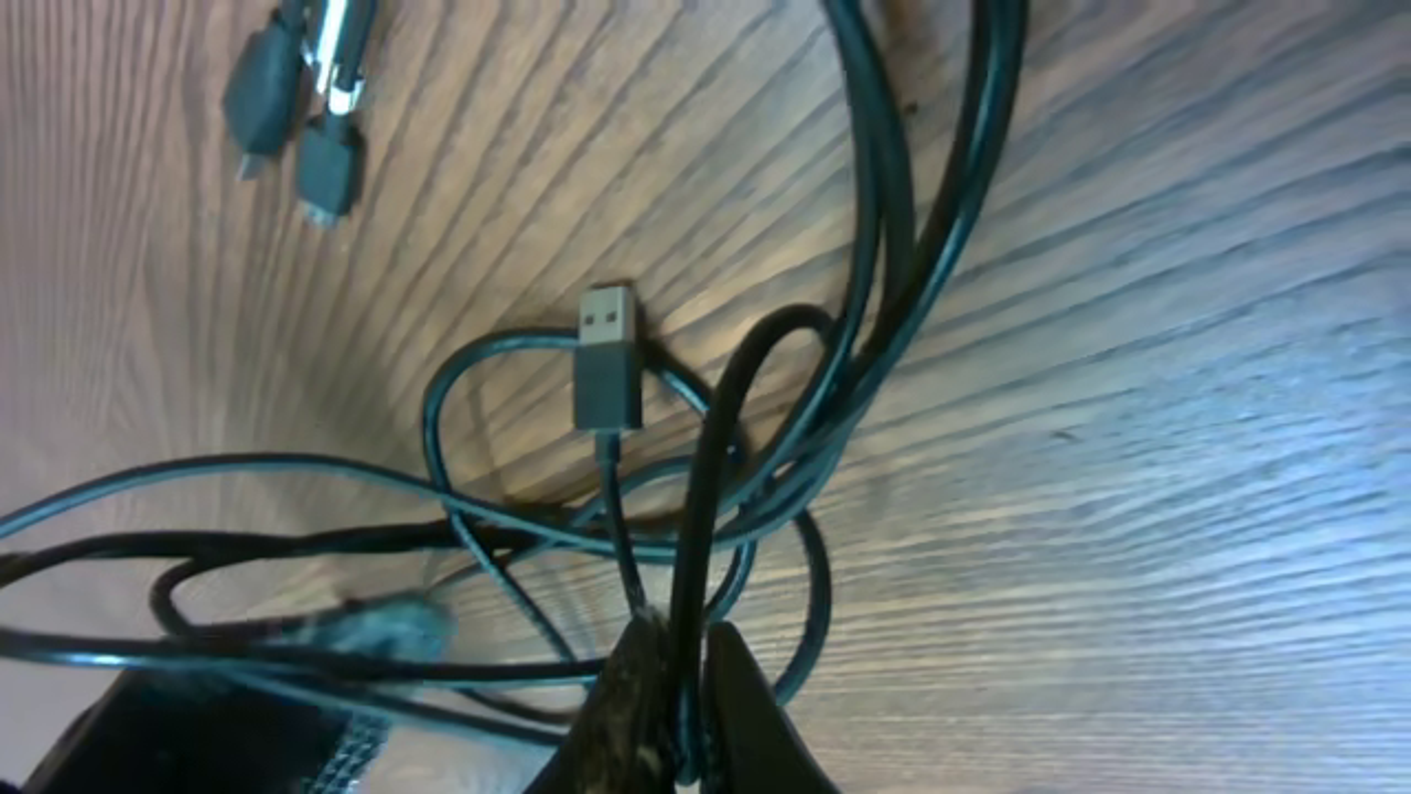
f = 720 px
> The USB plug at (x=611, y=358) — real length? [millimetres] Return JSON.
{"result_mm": 31}
